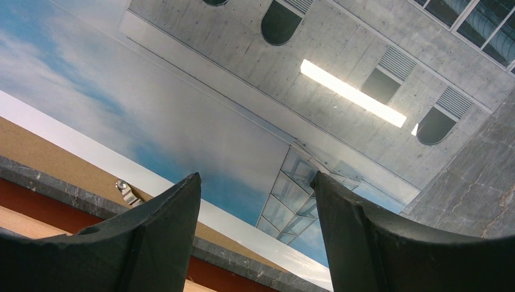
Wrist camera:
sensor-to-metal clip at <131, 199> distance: 15.7 cm
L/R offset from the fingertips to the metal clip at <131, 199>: 7.6 cm to the left
